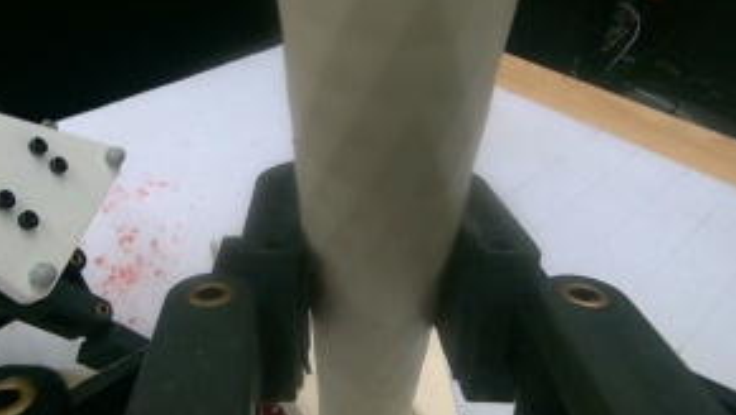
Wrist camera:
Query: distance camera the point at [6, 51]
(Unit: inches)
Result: That's 32.2 in.
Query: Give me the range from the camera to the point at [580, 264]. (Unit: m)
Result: 0.306 m from the camera.
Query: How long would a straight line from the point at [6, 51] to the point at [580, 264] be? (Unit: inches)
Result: ~35.5 in
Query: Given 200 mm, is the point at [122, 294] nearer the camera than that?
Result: No
